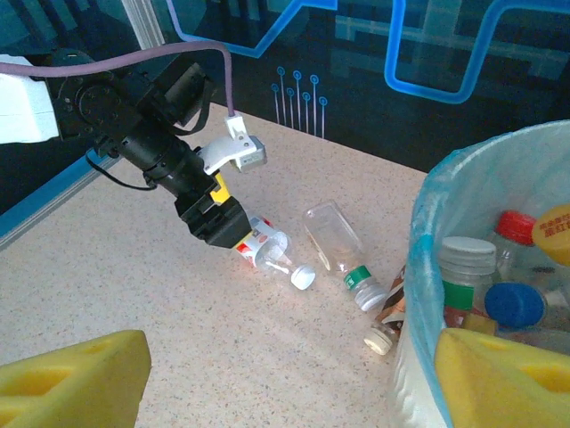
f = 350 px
Relative to my fingers, the yellow cap located at (550, 231) is on my right.
Along the tool axis, the red cap located at (515, 225) sits beyond the tool tip by 18.0 cm.
The white cap located at (304, 275) lies to the gripper's right.
The side-to-side move that centers the gripper on the red cap located at (515, 225) is 18.2 cm to the right.
